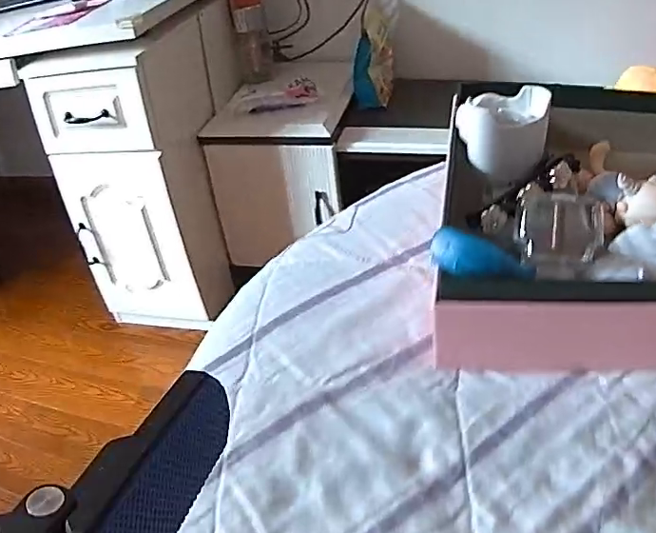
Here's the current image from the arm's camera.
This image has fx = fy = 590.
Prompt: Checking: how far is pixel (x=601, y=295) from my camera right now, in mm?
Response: 242

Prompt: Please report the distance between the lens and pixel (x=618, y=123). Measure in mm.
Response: 411

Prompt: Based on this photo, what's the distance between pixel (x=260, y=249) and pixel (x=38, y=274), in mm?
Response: 769

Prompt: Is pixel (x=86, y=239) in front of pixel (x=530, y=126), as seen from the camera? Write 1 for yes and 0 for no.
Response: 0

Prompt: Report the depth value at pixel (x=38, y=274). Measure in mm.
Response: 1625

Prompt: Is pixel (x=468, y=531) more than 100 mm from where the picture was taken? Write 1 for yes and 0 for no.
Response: 1

